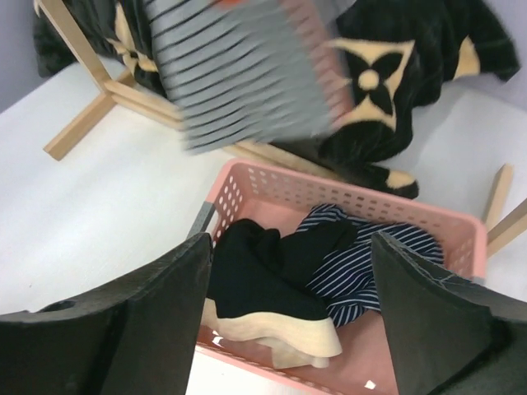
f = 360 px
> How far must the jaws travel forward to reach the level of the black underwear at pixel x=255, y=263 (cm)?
Roughly 8.9 centimetres ahead of the tips.
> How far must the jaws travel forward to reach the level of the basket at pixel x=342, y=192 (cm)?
Roughly 18.0 centimetres ahead of the tips.
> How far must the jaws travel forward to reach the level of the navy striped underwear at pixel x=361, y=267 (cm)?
Roughly 9.3 centimetres ahead of the tips.
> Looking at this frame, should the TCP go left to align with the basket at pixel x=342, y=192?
no
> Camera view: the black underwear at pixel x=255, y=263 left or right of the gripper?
For the black underwear at pixel x=255, y=263, it's left.
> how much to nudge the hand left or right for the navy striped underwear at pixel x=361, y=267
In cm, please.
About 7.1 centimetres to the right, I think.
